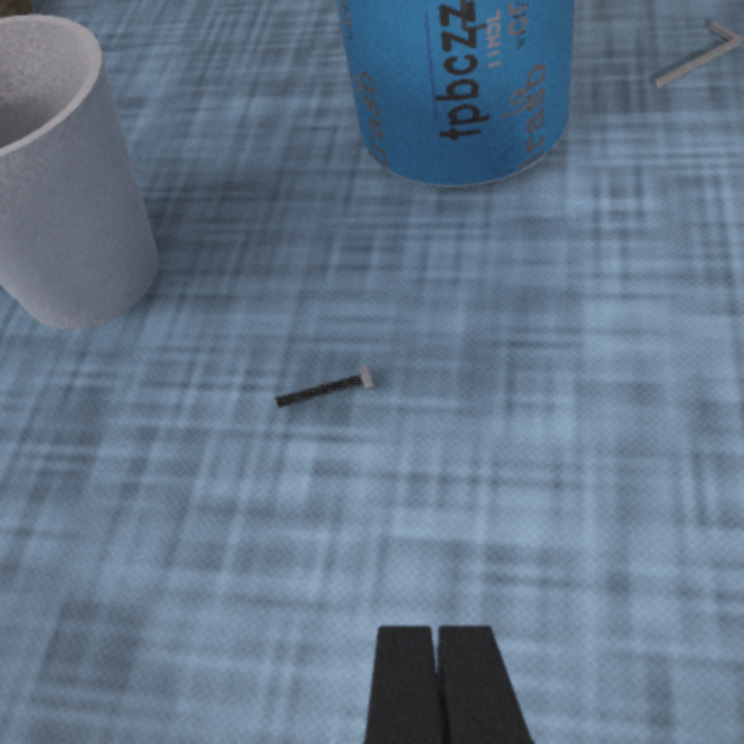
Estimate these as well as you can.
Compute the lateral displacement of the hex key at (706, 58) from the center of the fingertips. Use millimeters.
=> Right: 111 millimeters.
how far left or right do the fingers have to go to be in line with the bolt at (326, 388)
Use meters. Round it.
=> Left: 0.02 meters.
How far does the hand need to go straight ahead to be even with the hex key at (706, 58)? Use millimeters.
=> 218 millimeters.
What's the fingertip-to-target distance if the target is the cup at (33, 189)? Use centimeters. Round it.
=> 17 centimeters.
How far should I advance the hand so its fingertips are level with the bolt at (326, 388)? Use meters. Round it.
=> 0.12 meters.
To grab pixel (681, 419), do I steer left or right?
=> Right.
